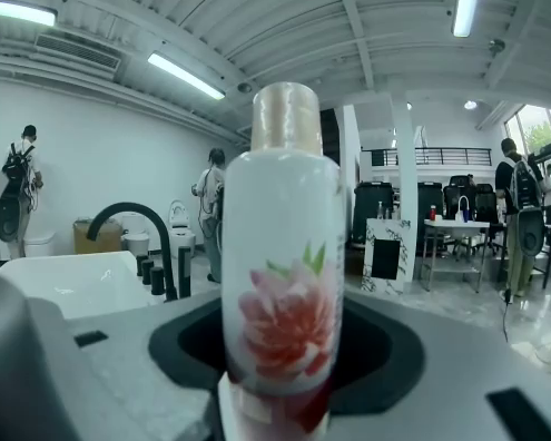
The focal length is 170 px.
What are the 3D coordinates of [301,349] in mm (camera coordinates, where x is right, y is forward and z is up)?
(11, 71, -63)

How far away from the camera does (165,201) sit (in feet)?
9.629

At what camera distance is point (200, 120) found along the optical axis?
2.808 m

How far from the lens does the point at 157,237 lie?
9.344 ft

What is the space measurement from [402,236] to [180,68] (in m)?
3.260

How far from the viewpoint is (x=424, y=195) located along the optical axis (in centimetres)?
179.6

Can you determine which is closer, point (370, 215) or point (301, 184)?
point (301, 184)

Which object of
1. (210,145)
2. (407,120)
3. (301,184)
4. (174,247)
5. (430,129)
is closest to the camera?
(301,184)

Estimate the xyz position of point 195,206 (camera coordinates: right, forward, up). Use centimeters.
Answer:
(-171.4, 346.1, 28.0)

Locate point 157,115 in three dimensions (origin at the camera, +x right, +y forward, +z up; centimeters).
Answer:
(-216.2, 240.3, 182.0)

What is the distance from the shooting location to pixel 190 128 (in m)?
3.132

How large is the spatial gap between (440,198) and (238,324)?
2828 millimetres

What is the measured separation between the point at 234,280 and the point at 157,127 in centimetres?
377.7

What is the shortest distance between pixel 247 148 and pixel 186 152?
1.725 metres

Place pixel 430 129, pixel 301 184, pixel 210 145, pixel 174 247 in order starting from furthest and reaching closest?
pixel 430 129, pixel 210 145, pixel 174 247, pixel 301 184

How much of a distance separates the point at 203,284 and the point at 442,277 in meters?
3.106

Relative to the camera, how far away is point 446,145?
15.607 ft

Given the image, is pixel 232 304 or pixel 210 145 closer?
pixel 232 304

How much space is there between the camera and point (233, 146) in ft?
13.365

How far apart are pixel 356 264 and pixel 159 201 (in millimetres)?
3484

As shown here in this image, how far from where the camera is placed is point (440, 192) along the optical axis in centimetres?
169.1

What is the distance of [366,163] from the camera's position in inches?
124.90

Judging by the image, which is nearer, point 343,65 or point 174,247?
point 343,65
